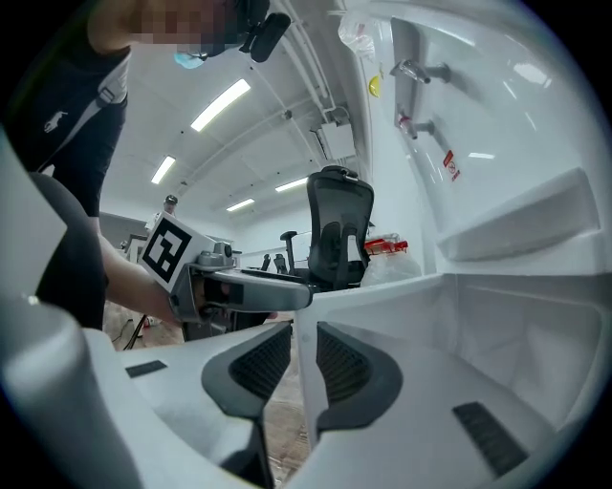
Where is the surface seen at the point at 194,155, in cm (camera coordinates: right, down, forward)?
(-262.6, -225.5, 254.2)

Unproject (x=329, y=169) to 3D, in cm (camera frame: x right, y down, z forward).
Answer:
(14.7, -51.7, 84.3)

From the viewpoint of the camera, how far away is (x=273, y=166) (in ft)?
11.57

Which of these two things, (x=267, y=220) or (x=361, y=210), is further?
(x=267, y=220)

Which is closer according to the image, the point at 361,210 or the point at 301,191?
the point at 361,210

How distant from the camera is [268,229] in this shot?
16.732ft

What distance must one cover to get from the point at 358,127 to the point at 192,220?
5405mm

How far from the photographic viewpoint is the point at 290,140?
9.085 ft

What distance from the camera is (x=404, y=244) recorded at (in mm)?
588

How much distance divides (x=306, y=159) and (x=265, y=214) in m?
2.61

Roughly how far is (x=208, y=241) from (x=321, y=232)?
2.374 feet

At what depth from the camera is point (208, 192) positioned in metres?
4.00

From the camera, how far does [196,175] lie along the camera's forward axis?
3.13m

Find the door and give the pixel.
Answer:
(310, 382)

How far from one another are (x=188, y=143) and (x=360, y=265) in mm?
3996

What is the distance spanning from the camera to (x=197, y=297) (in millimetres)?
117

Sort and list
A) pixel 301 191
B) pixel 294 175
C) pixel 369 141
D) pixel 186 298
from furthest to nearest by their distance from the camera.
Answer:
pixel 301 191 → pixel 294 175 → pixel 369 141 → pixel 186 298

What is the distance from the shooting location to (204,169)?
9.943 ft
